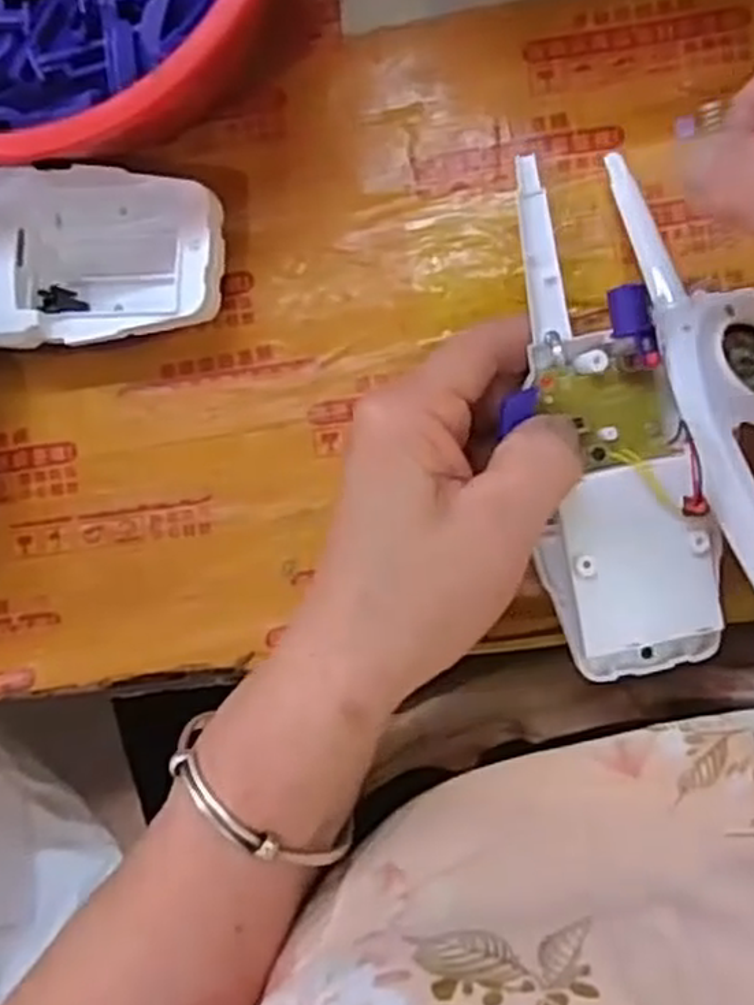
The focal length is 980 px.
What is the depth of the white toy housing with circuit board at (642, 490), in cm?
31.2
